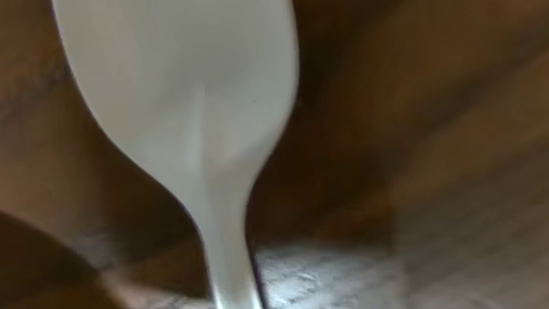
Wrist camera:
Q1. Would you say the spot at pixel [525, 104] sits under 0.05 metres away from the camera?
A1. Nope.

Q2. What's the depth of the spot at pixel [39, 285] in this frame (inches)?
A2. Depth: 4.3 inches.

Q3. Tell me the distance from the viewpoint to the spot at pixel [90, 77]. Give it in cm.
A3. I'd say 9.4 centimetres.

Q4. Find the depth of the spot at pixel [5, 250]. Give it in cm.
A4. Maybe 10.7 centimetres.

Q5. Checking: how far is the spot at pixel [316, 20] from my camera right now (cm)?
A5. About 9.5 centimetres from the camera.

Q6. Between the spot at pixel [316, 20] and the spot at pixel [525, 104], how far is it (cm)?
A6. Approximately 4.3 centimetres.

